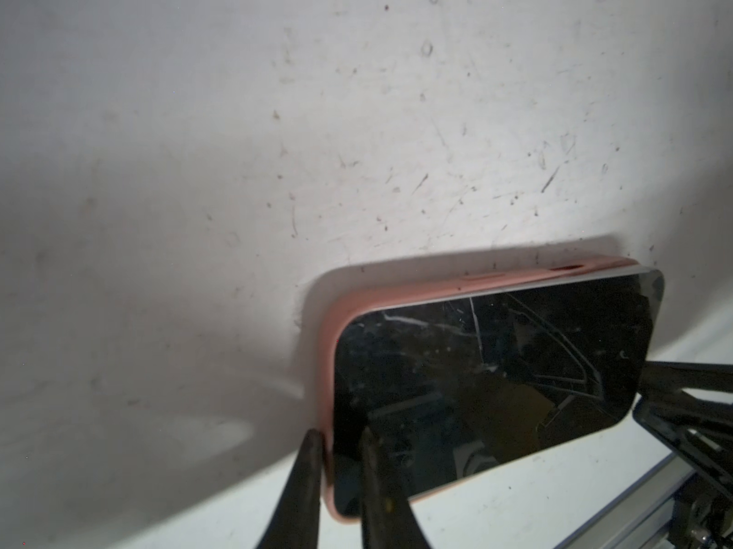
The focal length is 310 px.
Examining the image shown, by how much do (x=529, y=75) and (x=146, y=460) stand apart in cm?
15.4

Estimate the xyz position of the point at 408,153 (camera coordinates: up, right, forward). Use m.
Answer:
(0.032, 0.012, 0.089)

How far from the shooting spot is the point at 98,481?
2.93 inches

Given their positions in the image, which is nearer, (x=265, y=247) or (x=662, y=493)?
(x=265, y=247)

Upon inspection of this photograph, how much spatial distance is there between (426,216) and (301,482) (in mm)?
75

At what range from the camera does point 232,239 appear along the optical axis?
74 millimetres

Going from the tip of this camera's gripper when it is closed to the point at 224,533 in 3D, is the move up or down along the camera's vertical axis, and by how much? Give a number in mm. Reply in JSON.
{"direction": "down", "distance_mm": 27}

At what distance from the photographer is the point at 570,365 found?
5.02 inches

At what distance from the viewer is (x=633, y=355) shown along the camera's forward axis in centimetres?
14.2

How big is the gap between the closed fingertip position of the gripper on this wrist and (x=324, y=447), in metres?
0.004

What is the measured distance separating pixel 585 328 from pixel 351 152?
10.8 centimetres

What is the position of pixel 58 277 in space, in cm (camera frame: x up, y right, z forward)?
(-0.1, -6.5, 6.0)

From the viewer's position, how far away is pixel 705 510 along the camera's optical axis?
0.883ft

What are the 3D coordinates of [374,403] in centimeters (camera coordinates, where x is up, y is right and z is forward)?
(-3.6, 0.2, 9.5)

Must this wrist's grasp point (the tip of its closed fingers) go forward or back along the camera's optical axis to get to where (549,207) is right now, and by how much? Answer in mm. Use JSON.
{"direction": "forward", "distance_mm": 26}

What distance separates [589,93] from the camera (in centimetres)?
11.5

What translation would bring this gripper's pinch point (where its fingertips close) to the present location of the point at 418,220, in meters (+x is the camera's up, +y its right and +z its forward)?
(0.064, 0.025, 0.001)

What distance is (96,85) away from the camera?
0.055 m

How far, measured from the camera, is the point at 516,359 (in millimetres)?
114

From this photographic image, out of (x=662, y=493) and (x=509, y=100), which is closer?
(x=509, y=100)

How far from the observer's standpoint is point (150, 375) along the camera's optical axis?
73mm

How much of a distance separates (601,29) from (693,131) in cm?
8.0

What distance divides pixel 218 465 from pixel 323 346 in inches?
1.80

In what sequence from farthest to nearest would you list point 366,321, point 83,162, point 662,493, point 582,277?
point 662,493
point 582,277
point 366,321
point 83,162

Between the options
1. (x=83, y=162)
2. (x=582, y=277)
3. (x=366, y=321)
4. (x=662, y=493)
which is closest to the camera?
(x=83, y=162)

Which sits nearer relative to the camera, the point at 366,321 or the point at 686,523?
the point at 366,321

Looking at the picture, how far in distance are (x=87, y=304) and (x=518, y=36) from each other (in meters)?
0.134
